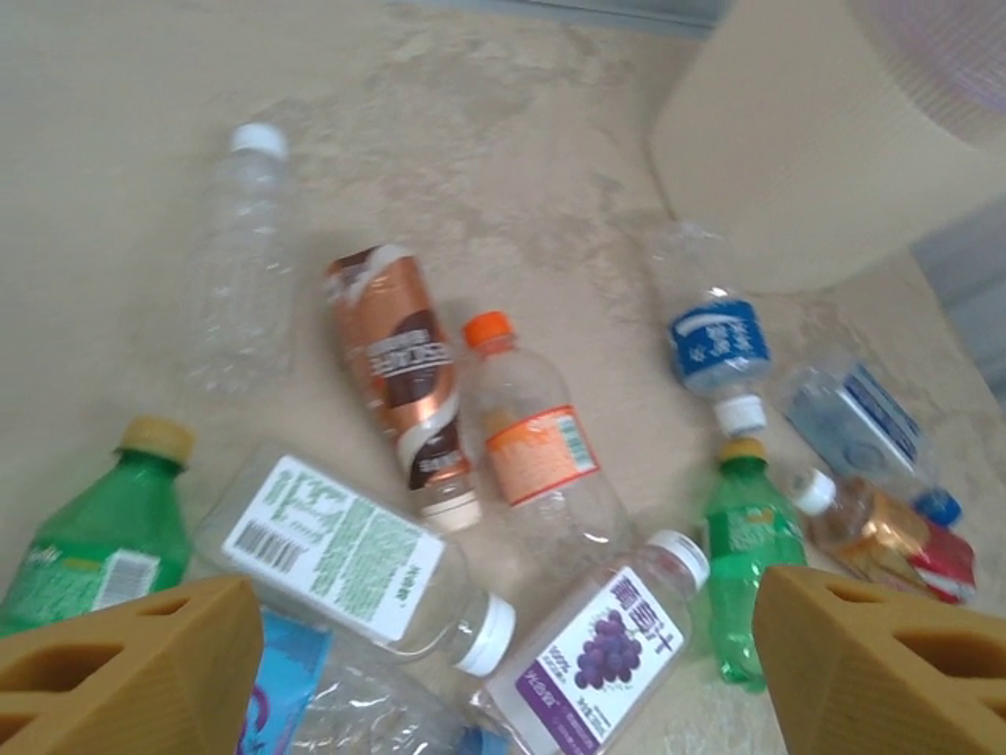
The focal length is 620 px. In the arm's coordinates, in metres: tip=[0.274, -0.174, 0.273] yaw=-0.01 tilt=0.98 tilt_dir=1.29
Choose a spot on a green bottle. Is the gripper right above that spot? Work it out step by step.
Green bottle: pixel (752, 526)
Going straight down, the gripper lands at: (322, 652)
Error right in the picture ≈ 0.248 m
Error up in the picture ≈ 0.077 m
Picture right, in the arm's axes = (cos(yaw), sin(yaw)) = (cos(-0.01), sin(-0.01)) = (1.000, -0.010)
Picture up, in the arm's axes = (-sin(yaw), cos(yaw)) = (0.010, 1.000)
Move = error right * picture right + error up * picture up = 0.248 * (1.000, -0.010) + 0.077 * (0.010, 1.000) = (0.249, 0.075) m
New position = tip + move = (0.274, -0.174) + (0.249, 0.075) = (0.523, -0.099) m
Distance to move = sqrt(0.249^2 + 0.075^2) = 0.260 m
Lined up (within 0.02 m)? 0.260 >= 0.02, so no
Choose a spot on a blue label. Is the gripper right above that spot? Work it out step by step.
Blue label: pixel (714, 334)
Going straight down, the gripper lands at: (322, 652)
Error right in the picture ≈ 0.237 m
Error up in the picture ≈ 0.207 m
Picture right, in the arm's axes = (cos(yaw), sin(yaw)) = (cos(-0.01), sin(-0.01)) = (1.000, -0.010)
Picture up, in the arm's axes = (-sin(yaw), cos(yaw)) = (0.010, 1.000)
Move = error right * picture right + error up * picture up = 0.237 * (1.000, -0.010) + 0.207 * (0.010, 1.000) = (0.239, 0.205) m
New position = tip + move = (0.274, -0.174) + (0.239, 0.205) = (0.513, 0.031) m
Distance to move = sqrt(0.239^2 + 0.205^2) = 0.315 m
Lined up (within 0.02 m)? 0.315 >= 0.02, so no
